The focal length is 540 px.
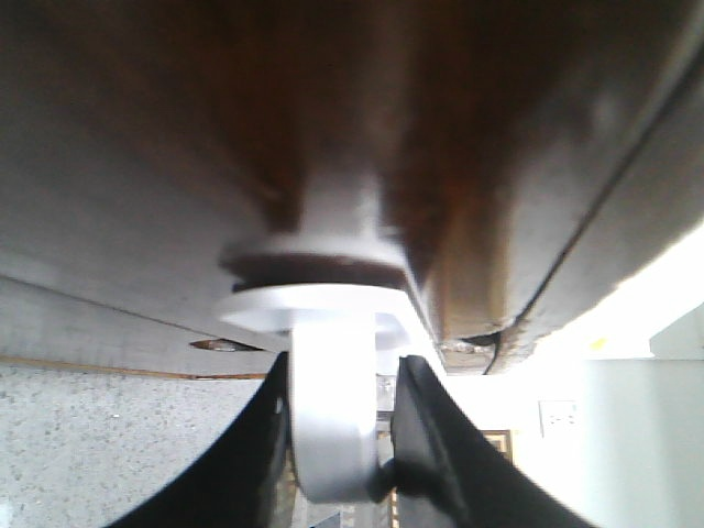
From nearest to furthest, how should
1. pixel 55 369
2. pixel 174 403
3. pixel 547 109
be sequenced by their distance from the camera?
pixel 547 109 → pixel 55 369 → pixel 174 403

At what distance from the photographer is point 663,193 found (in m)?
0.064

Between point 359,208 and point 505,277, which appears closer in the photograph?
point 359,208

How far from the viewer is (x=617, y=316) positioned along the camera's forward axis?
162 mm

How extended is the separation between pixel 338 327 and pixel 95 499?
0.789 ft

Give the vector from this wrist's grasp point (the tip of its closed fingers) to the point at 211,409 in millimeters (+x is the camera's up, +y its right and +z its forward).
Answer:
(-90, -103, 283)

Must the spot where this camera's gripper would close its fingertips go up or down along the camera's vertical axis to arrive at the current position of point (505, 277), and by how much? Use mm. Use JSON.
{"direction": "up", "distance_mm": 27}

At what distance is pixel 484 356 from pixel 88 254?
0.165m

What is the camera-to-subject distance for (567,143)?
52mm

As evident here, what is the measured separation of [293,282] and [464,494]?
0.144 feet

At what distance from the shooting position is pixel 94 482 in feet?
0.885

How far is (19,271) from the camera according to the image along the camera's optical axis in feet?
0.294

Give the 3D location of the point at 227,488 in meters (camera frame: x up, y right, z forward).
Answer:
(-0.030, -0.015, 0.067)

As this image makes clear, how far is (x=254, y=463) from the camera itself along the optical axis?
7.4 centimetres

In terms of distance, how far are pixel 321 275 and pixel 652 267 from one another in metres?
0.058

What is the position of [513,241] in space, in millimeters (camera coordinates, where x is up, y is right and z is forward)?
(0, 23, 77)

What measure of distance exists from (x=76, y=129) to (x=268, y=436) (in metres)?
0.052

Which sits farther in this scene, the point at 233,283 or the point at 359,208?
the point at 233,283

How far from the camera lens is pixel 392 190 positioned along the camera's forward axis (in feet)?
0.198

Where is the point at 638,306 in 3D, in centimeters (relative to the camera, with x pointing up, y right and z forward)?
(-1.8, 7.8, 14.9)

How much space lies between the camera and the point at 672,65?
0.140ft

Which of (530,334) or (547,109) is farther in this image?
(530,334)

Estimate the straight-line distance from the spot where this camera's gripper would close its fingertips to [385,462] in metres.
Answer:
0.027

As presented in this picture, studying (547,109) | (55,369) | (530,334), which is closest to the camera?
(547,109)

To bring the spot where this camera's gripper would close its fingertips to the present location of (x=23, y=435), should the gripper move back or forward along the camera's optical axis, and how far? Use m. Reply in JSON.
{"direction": "forward", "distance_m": 0.116}

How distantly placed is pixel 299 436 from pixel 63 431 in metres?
0.216

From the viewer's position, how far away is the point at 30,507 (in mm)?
229
